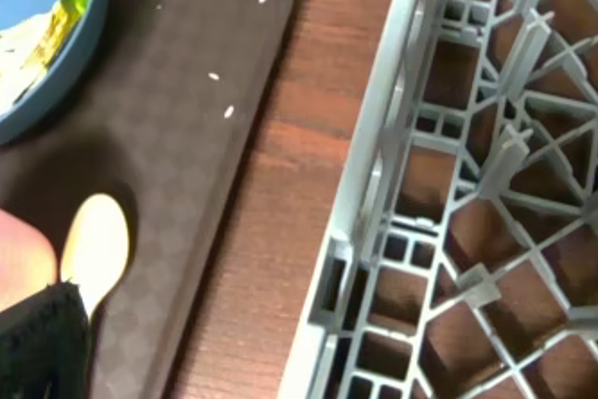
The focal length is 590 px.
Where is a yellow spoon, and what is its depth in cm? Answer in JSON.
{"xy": [94, 257], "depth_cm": 29.4}
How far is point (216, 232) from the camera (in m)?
0.30
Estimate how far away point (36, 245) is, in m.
0.28
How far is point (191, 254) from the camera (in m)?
0.30
